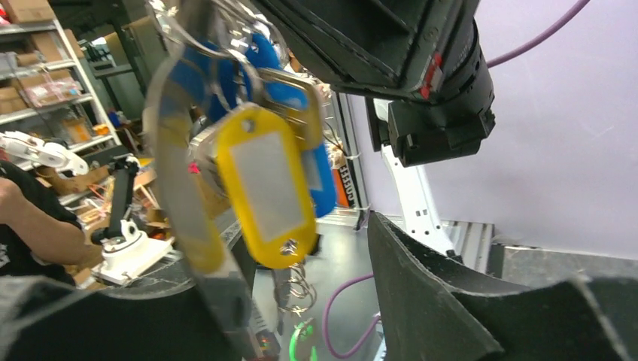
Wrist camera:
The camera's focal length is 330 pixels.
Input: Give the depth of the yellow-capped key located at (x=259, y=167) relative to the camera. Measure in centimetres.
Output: 7.8 centimetres from the camera.
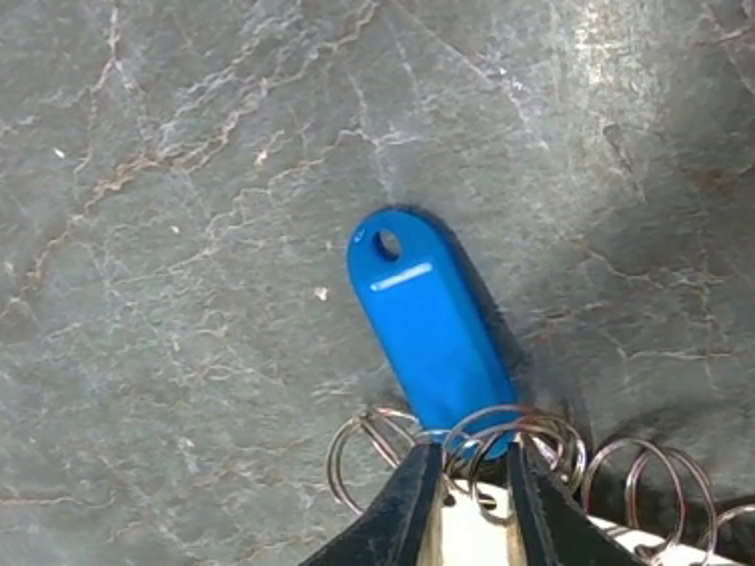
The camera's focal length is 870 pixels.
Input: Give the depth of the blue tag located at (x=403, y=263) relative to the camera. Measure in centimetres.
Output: 14.9 centimetres from the camera.
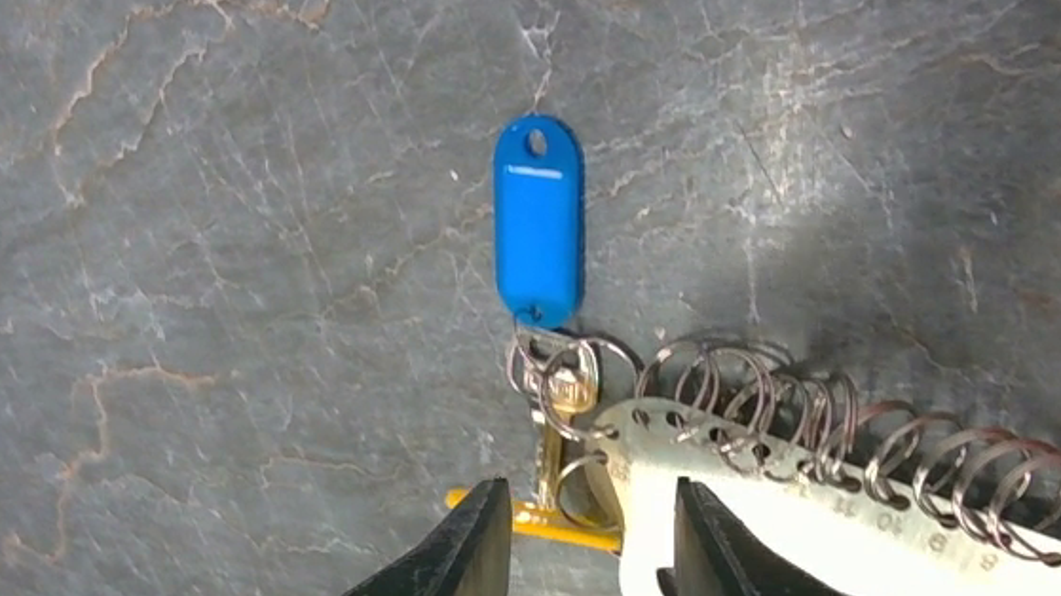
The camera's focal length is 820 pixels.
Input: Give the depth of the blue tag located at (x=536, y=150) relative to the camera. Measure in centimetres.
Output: 18.2 centimetres from the camera.
